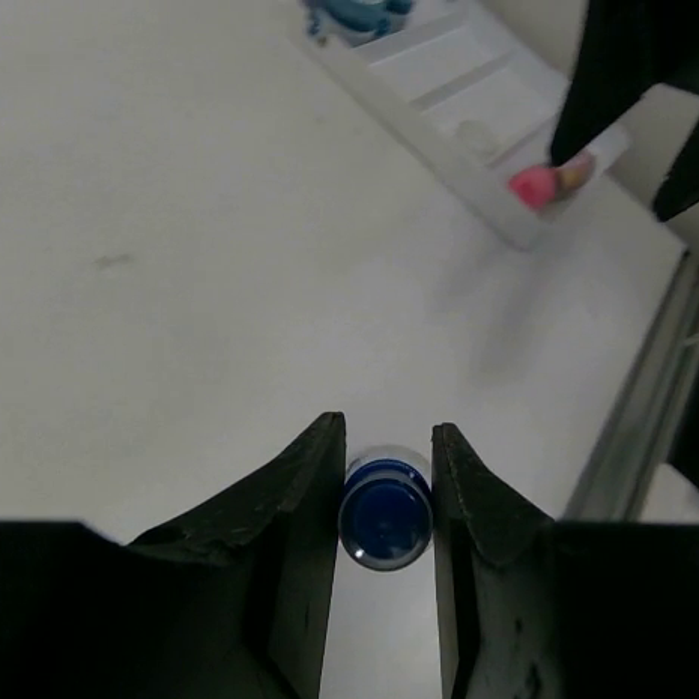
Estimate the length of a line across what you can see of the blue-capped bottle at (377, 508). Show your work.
Actual size: about 1.7 cm
Edges: (340, 508), (432, 508)
Size in pixels = 432 - 340 = 92 px
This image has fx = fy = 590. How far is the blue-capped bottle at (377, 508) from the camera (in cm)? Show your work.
Depth = focal length * actual size / size in pixels = 590 * 1.7 / 92 = 10.9 cm
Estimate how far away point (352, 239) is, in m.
0.523
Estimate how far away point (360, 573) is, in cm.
38.9
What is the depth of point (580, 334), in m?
0.596
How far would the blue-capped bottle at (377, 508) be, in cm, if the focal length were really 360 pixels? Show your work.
Depth = focal length * actual size / size in pixels = 360 * 1.7 / 92 = 6.7 cm
